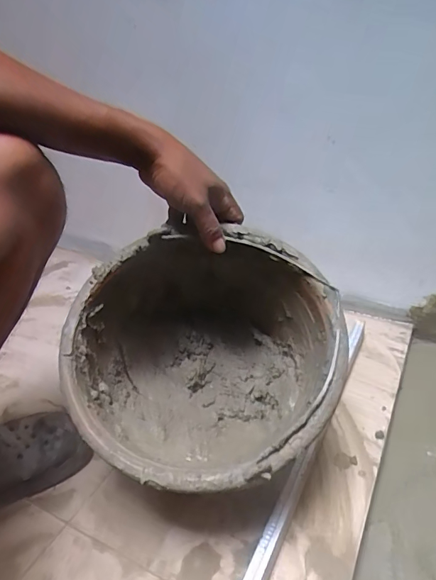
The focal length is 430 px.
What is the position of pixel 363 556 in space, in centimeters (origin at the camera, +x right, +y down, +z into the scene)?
(16.5, 30.3, 48.9)

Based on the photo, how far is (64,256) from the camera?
1085 mm

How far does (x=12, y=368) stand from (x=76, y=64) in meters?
0.68

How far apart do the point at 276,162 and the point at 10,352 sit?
59.2cm

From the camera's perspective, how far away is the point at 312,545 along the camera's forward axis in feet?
1.52

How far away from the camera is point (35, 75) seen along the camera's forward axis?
39.7 centimetres

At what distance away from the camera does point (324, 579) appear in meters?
0.43

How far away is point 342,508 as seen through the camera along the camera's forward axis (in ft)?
1.64

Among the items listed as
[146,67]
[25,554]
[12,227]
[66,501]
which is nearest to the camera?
[12,227]

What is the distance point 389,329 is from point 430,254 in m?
0.17

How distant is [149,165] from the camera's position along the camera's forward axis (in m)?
0.43

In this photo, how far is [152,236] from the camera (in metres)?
0.47

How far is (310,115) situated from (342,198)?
25.7 centimetres

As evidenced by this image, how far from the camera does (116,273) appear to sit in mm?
475

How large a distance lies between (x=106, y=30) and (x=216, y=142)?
0.32 meters

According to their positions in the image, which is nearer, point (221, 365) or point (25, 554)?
point (25, 554)

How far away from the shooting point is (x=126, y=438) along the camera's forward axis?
442 millimetres

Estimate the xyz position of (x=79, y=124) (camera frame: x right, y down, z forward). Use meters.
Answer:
(-0.133, -0.159, 0.413)

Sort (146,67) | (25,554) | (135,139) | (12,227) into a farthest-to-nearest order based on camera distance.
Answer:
1. (146,67)
2. (25,554)
3. (135,139)
4. (12,227)

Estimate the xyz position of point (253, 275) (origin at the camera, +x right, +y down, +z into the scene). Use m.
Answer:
(0.045, -0.019, 0.553)

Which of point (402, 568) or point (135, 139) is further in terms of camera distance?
point (402, 568)

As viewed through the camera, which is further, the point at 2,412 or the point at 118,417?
the point at 2,412

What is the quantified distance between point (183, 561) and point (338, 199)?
2.053ft
